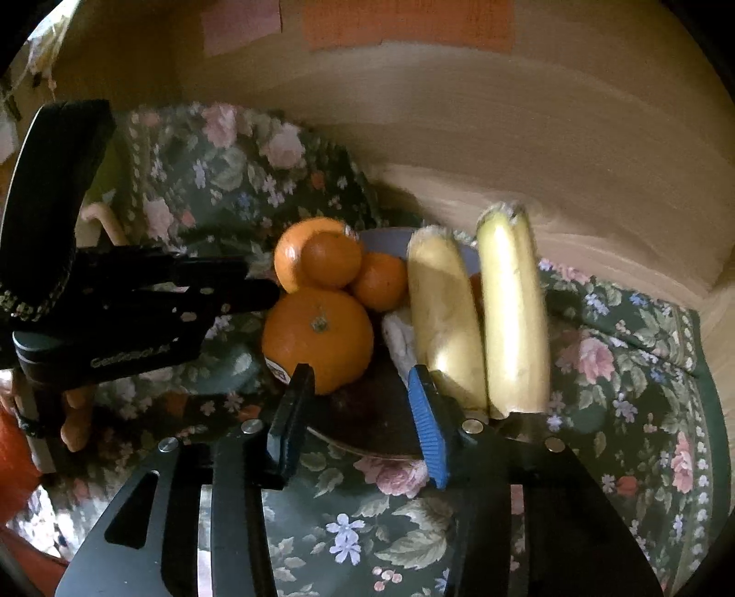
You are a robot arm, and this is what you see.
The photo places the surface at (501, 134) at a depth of 19.9 centimeters.
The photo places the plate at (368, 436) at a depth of 14.2 centimeters.
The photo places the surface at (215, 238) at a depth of 27.5 centimeters.
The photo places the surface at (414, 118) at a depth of 22.8 centimeters.
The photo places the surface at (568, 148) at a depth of 17.1 centimeters.
